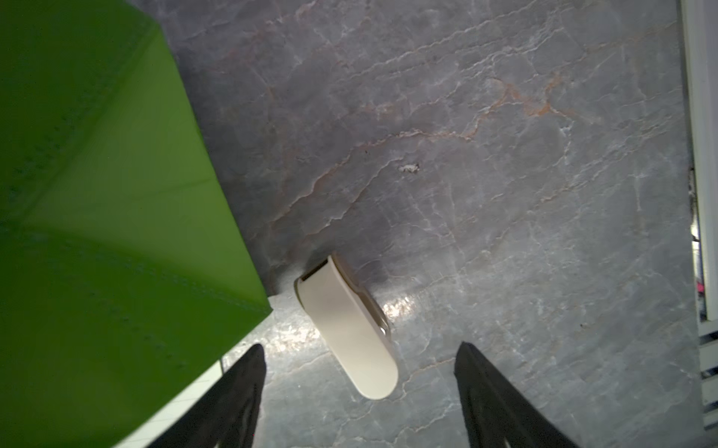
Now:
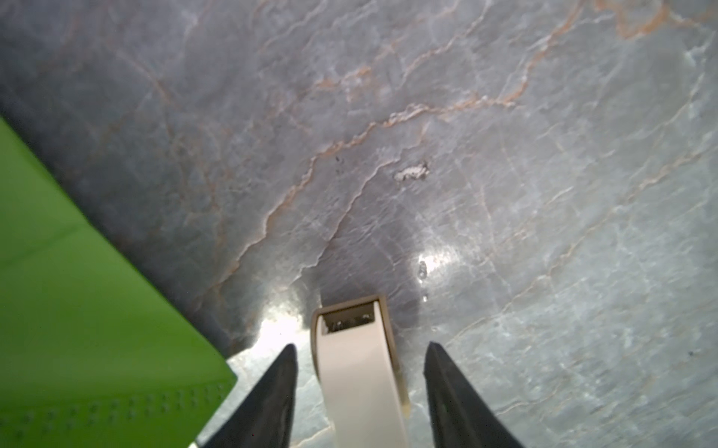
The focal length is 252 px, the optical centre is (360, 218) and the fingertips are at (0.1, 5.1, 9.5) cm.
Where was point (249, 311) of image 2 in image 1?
[288, 246]
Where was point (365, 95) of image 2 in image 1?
[388, 119]
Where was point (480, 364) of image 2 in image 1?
[442, 313]
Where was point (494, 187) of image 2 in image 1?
[457, 186]
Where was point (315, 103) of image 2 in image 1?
[358, 117]
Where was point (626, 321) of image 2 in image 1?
[538, 293]
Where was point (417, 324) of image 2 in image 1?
[402, 274]
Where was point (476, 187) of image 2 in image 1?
[446, 184]
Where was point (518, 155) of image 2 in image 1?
[471, 168]
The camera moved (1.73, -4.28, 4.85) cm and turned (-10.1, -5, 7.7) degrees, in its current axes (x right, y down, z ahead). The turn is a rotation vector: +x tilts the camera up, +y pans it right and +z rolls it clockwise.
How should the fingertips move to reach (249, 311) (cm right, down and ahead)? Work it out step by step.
Match in image 1: (288, 246)
Lens distortion: small
Corrected for the turn = (288, 246) rotated by (10.1, 5, -7.7) degrees = (313, 209)
Disparity in y = 209 − 311 = -102 px
Pixels from centre = 209 − 218 = -9 px
Depth = (focal length × move down − pixels from centre × move ahead) ÷ disparity = (252 × (-4.28) − (-9) × 4.85) ÷ (-102) = (-1078.56 − (-43.65)) ÷ (-102) = -1034.91 ÷ (-102) = 10.1 cm
Right of the camera ≈ -4.5 cm
Down from the camera ≈ 3.6 cm
From the fingertips = (right, down, depth) − fingertips = (-4.5, 3.6, 10.1) − (0.1, 5.1, 9.5) = (-4.6, -1.5, 0.6) cm
Would the fingertips close on that exact spot? maybe
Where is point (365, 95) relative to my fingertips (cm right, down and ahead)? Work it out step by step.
Match in image 1: (388, 119)
Lens distortion: small, but non-square pixels can throw off triangulation
Estimated depth ≈ 8.5 cm
Right of the camera ≈ 0.2 cm
Down from the camera ≈ -3.9 cm
From the fingertips = (right, down, depth) − fingertips = (0.2, -3.9, 8.5) − (0.1, 5.1, 9.5) = (0.1, -9.0, -1.0) cm
Would the fingertips close on that exact spot? no
